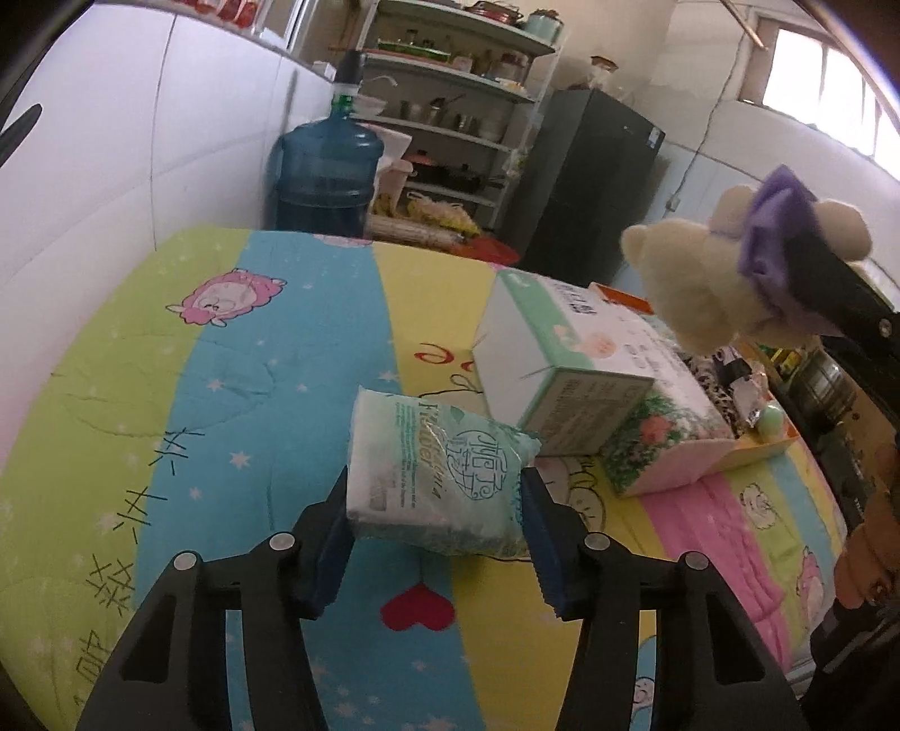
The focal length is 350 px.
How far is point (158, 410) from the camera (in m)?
0.134
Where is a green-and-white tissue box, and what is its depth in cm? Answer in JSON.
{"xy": [557, 366], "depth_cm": 13.8}
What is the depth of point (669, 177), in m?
1.537
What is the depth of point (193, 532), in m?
0.103
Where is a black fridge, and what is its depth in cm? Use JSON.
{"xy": [591, 180], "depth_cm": 156.2}
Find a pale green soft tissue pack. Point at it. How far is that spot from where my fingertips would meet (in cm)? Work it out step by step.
Where the fingertips would meet: at (443, 475), depth: about 13.1 cm
Pale green soft tissue pack: at (436, 470), depth: about 10.5 cm
Forward = object depth - fingertip depth = 10.5 - 13.1 = -2.6 cm
Right of the fingertips: about -0.2 cm
Down from the fingertips: about -0.8 cm
Straight-line distance = sqrt(forward^2 + right^2 + down^2) = sqrt((-2.6)^2 + (-0.2)^2 + (-0.8)^2) = 2.7 cm
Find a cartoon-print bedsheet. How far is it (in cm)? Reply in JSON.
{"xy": [253, 360], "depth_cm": 17.8}
